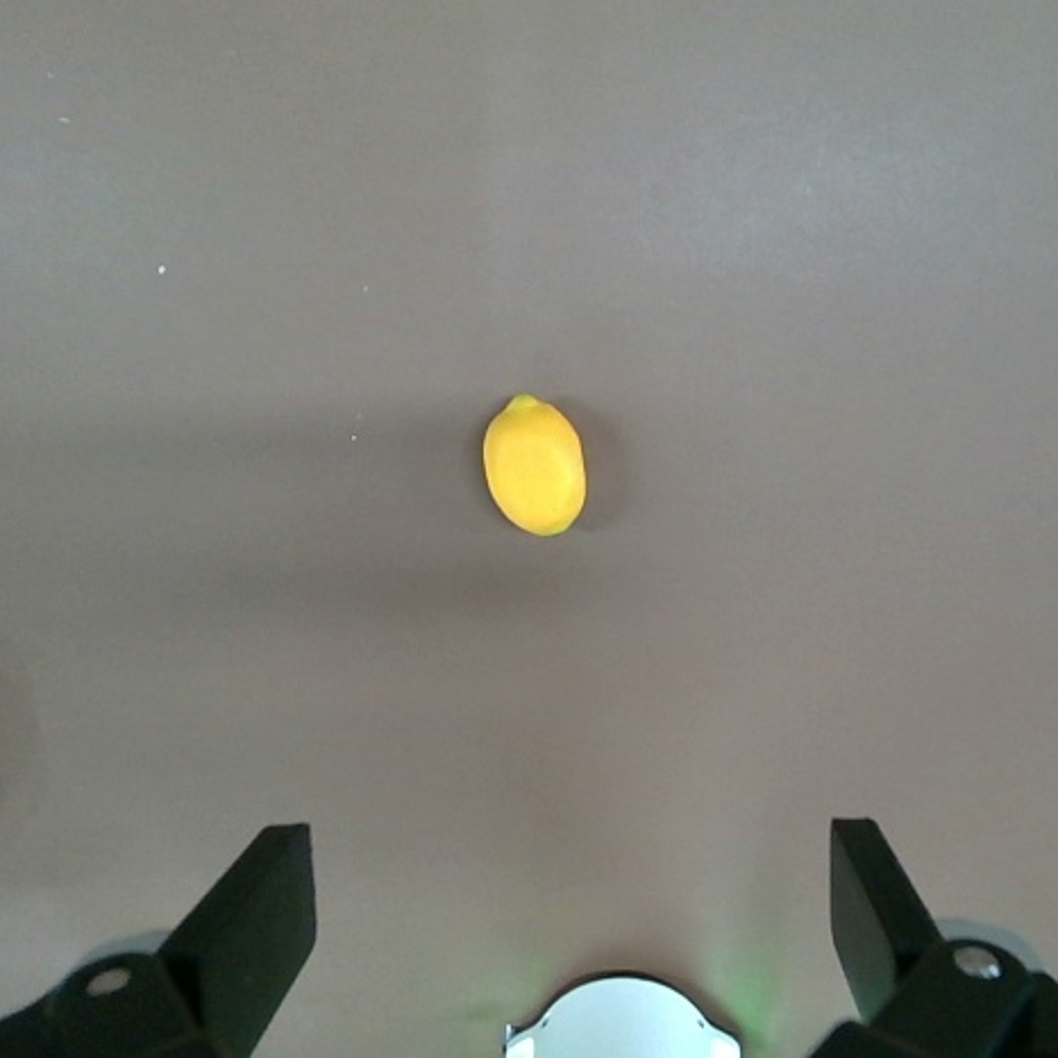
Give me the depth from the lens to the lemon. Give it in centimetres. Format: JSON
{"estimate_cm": 53.5}
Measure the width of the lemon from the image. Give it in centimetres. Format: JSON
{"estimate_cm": 6.1}
